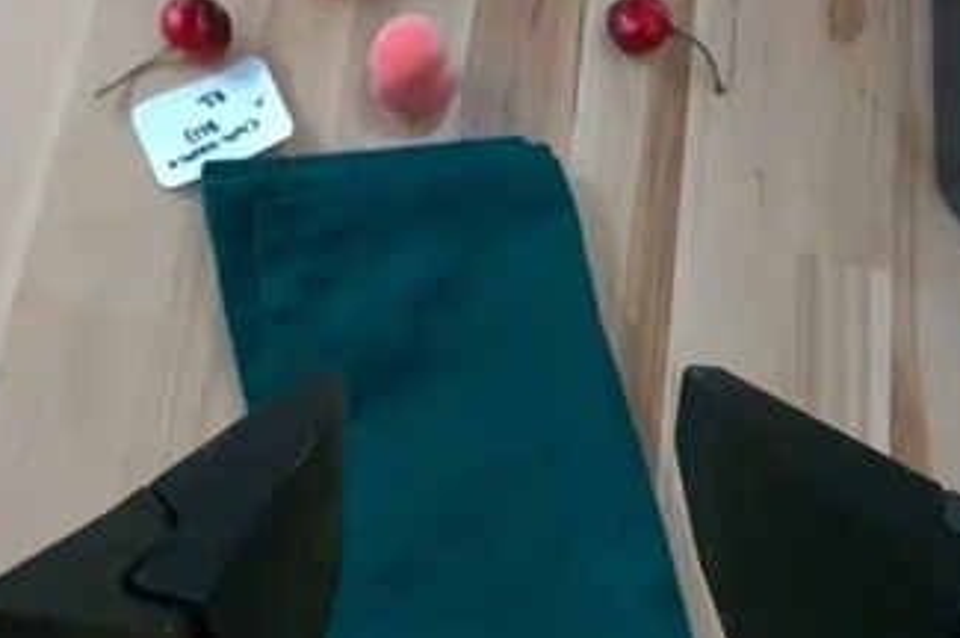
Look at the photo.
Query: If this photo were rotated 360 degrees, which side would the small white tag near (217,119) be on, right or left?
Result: left
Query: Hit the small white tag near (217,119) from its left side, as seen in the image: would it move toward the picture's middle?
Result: yes
